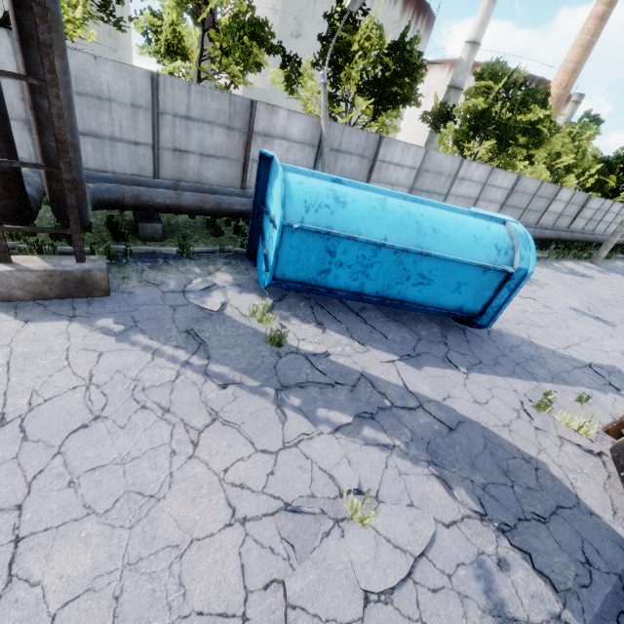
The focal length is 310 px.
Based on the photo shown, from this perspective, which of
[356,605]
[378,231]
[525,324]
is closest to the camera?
[356,605]

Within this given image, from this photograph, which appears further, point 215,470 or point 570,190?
point 570,190

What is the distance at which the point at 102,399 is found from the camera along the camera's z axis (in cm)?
416

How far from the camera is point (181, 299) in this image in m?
6.45

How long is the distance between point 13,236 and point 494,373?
1095 cm

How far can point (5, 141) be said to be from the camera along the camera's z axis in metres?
4.74

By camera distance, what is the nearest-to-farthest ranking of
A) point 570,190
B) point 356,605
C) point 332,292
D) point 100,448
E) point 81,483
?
point 356,605, point 81,483, point 100,448, point 332,292, point 570,190

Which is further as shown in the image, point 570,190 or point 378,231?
point 570,190

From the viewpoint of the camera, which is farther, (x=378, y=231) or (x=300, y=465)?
(x=378, y=231)

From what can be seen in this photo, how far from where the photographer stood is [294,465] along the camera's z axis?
159 inches

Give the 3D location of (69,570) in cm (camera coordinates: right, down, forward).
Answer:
(-212, 227, 273)

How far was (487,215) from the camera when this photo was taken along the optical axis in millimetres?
7227

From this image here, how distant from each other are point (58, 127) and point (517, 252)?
8583 mm

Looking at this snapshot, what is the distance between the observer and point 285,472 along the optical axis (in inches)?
155

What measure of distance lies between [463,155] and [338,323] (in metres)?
18.9

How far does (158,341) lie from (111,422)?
1631mm

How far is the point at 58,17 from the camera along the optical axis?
14.2ft

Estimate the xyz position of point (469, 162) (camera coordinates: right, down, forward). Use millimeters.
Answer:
(8398, -7982, 16641)

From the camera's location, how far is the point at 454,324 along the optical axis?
27.9ft

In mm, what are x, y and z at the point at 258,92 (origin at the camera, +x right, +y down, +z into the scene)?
(-12603, -52147, 74000)

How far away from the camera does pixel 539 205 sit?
22.3m

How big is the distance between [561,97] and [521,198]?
68941 mm

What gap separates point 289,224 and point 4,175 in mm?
4527
